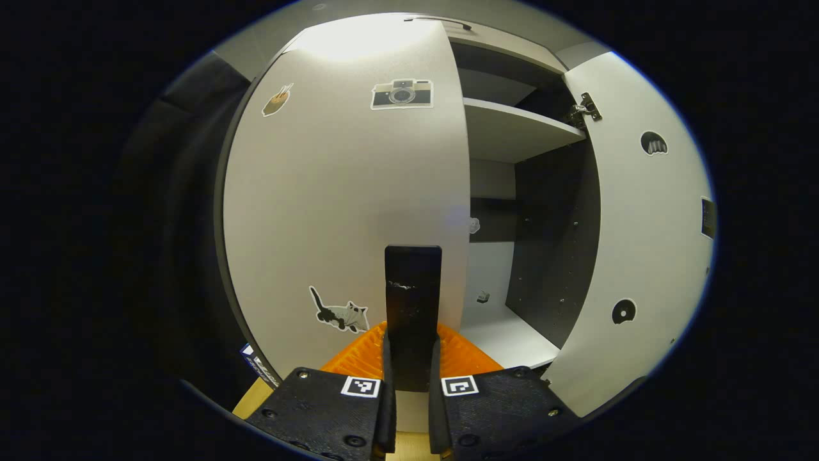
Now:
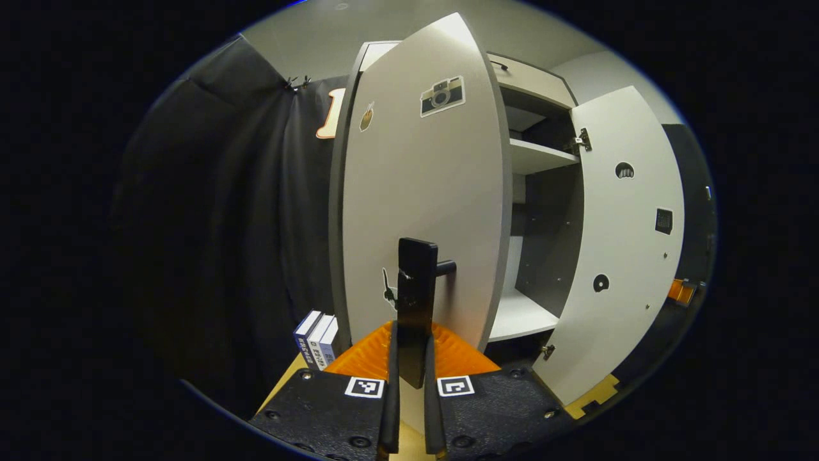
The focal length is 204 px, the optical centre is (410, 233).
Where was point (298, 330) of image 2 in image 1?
[245, 350]
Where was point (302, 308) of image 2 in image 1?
hidden
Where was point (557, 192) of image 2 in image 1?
[557, 182]
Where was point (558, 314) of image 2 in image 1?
[560, 344]
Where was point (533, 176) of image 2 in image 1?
[524, 163]
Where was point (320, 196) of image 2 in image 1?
hidden
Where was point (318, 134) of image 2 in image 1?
hidden
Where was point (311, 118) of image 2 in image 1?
hidden
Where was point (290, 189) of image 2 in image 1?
hidden
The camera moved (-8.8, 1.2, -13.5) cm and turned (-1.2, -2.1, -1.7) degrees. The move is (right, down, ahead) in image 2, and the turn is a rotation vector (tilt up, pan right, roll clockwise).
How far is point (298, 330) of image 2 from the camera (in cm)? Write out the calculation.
In image 1: (245, 350)
Lens distortion: too large to triangulate
Estimated depth ≈ 44.0 cm
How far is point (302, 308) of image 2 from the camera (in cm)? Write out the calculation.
In image 1: hidden, so can't triangulate
Estimated depth ≈ 78.3 cm
